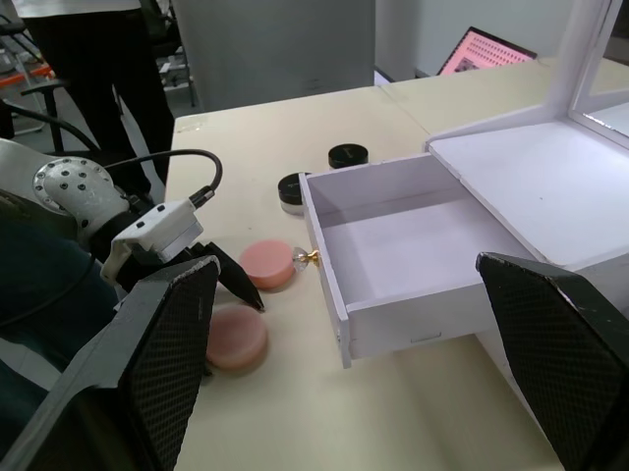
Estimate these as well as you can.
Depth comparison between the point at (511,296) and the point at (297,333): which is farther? point at (297,333)
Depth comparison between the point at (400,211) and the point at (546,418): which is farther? point at (400,211)
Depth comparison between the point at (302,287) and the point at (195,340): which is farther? point at (302,287)
